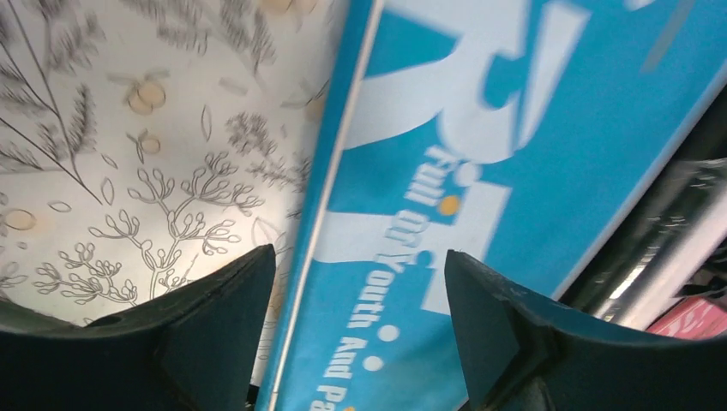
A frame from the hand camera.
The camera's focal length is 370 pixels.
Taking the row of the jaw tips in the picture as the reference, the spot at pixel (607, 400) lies below it.
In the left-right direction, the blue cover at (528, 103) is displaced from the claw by 84 millimetres right.
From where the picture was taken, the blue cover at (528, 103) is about 183 millimetres away.
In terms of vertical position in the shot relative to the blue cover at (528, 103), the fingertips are further down.
